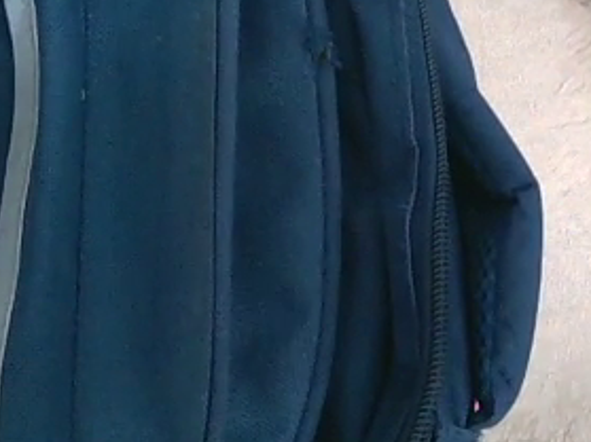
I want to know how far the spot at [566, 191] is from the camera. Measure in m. 0.296 metres
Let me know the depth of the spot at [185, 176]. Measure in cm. 17.8 centimetres
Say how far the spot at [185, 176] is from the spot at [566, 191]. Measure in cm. 17.0 centimetres
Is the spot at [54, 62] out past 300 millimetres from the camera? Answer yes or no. no
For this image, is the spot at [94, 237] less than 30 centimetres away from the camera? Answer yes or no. yes
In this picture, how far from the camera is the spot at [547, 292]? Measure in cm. 28.0 centimetres
